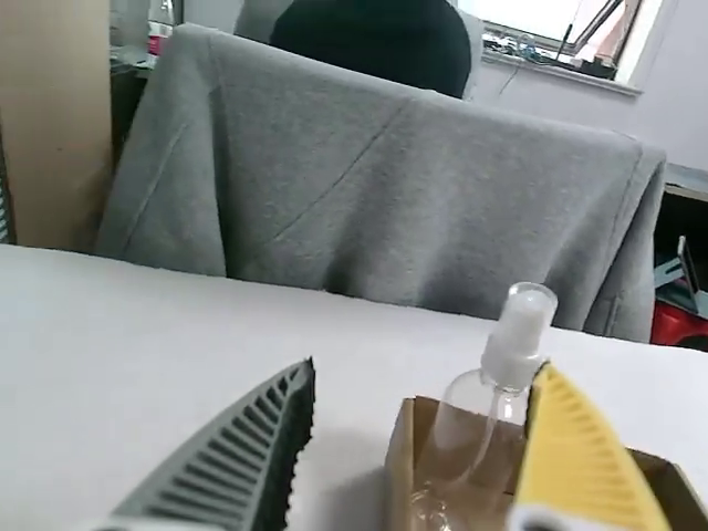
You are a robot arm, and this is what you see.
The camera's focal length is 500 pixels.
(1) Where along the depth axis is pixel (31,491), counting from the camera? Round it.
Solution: About 0.23 m
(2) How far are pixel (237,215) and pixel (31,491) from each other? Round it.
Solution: About 0.27 m
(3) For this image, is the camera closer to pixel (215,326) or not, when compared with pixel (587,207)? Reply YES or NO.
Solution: YES
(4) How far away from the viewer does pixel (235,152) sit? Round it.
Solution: About 0.42 m
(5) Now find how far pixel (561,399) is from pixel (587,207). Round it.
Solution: About 0.41 m
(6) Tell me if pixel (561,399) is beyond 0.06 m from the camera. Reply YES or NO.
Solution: YES
